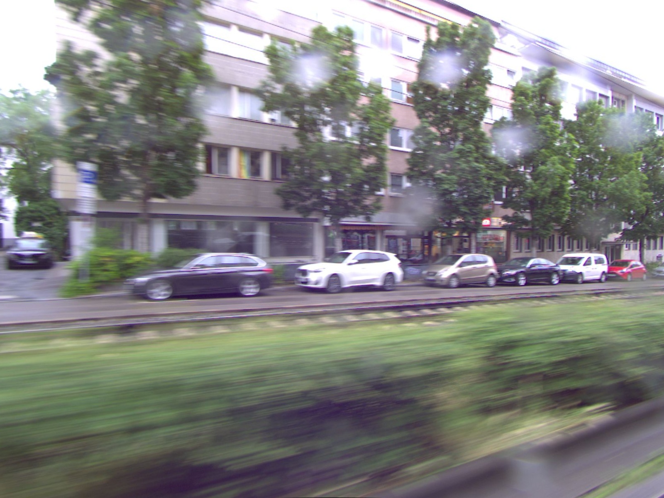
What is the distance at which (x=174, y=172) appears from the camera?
45.5 ft

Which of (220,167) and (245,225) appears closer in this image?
(220,167)

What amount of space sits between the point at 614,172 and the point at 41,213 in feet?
146

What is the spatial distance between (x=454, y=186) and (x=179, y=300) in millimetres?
17842

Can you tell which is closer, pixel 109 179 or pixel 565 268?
pixel 109 179

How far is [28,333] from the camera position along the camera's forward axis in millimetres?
6863

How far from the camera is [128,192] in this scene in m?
14.4

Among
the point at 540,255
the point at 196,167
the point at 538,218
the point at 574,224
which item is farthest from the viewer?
the point at 540,255

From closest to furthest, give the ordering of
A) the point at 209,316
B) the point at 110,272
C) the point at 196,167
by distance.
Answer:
the point at 209,316
the point at 110,272
the point at 196,167

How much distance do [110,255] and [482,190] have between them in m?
17.3

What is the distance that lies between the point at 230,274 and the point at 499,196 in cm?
2188

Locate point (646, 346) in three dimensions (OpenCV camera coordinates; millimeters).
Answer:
(2870, 853, 3705)

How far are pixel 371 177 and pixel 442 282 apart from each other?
6151 millimetres

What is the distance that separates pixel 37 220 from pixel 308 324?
36491mm

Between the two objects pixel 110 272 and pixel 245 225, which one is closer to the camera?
pixel 110 272

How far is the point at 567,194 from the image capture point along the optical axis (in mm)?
29494

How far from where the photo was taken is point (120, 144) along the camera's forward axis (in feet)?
46.9

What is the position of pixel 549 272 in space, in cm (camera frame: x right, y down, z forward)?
(1214, 126, 2274)

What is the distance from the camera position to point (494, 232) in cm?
3168

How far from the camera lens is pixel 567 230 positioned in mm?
31832

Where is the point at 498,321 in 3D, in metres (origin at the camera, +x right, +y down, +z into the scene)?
(1.42, 0.59, 3.47)

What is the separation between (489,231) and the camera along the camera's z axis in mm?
31330

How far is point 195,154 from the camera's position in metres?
13.9
